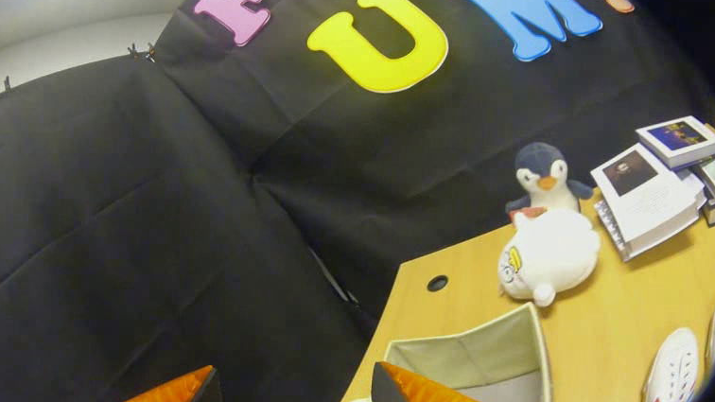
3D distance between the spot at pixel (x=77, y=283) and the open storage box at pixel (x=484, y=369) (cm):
80.5
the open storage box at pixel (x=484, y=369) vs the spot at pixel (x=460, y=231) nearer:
open storage box at pixel (x=484, y=369)
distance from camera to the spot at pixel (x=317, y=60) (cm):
77.3
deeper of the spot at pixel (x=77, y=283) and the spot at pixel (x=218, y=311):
spot at pixel (x=218, y=311)
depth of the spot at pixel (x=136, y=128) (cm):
74.2
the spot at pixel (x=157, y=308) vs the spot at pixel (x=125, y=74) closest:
spot at pixel (x=157, y=308)
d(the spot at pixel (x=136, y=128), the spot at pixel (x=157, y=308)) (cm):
61.6
